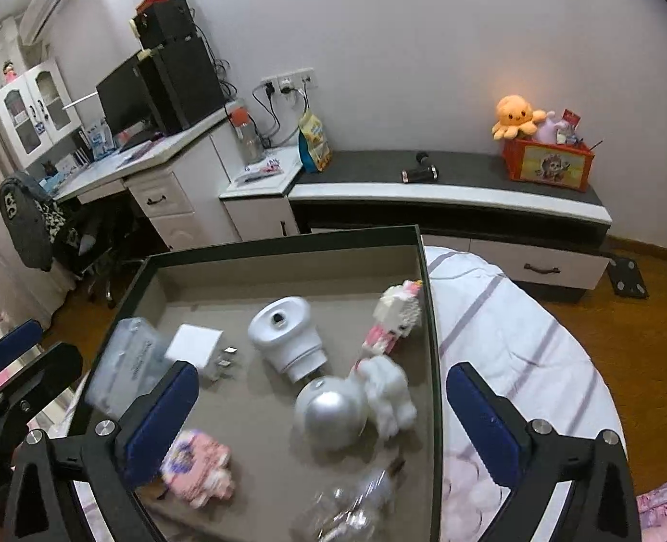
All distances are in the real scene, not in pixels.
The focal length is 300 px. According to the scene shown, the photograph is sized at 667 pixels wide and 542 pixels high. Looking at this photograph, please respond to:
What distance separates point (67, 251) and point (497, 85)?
7.260 ft

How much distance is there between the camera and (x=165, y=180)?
2.916 feet

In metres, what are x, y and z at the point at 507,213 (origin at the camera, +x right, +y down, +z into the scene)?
(0.546, -0.183, 0.807)

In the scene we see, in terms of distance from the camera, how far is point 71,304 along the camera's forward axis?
1601 millimetres

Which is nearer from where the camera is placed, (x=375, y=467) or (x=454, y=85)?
(x=375, y=467)

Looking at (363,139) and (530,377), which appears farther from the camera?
(363,139)

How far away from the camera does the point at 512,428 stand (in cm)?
6.3

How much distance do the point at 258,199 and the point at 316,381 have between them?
0.991 meters

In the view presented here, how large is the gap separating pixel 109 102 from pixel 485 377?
1.873m

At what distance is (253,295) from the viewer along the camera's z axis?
0.931ft

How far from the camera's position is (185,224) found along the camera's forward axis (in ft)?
3.441

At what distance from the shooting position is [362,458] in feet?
0.538

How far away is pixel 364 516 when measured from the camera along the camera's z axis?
0.369ft

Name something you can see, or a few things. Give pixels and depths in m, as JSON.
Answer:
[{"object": "silver dome", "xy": [331, 413], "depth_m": 0.152}, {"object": "red toy box", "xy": [549, 163], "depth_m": 0.766}, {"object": "low black-and-white cabinet", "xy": [446, 192], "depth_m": 0.872}, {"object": "dark-rimmed tray", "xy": [287, 240], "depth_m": 0.252}]

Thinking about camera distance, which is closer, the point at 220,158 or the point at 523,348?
the point at 523,348

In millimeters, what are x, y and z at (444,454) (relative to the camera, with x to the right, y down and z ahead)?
(73, 117, 156)

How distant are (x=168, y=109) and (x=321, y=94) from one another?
61.2 centimetres

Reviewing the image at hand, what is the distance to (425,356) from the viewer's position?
20.1 centimetres
